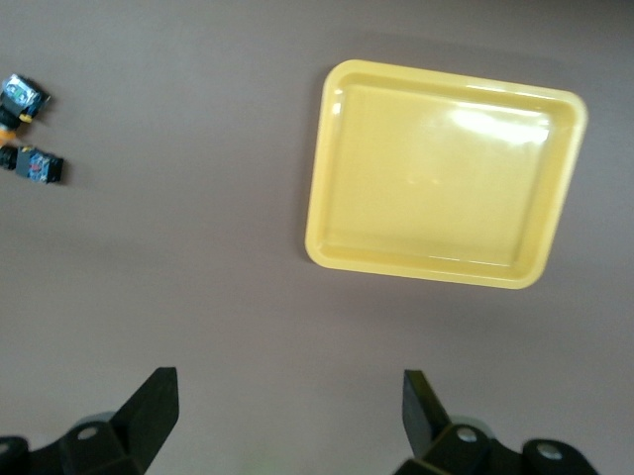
How far does the camera sit from the yellow tray seen at column 445, row 85?
A) 93.5 cm
B) 46.9 cm
Answer: B)
Not the pixel distance, the real one: how far is the point at column 102, row 89 from the yellow tray seen at column 445, row 85?
A) 14.3 cm
B) 43.1 cm
C) 24.8 cm
D) 8.2 cm
Answer: B)
Out of the point at column 102, row 89 and the point at column 226, row 338, which one is the farther away?
A) the point at column 102, row 89
B) the point at column 226, row 338
Answer: B)
How far into the scene is the point at column 579, row 33, counting from the camera?
A) 47.8 cm
B) 85.4 cm
Answer: A)
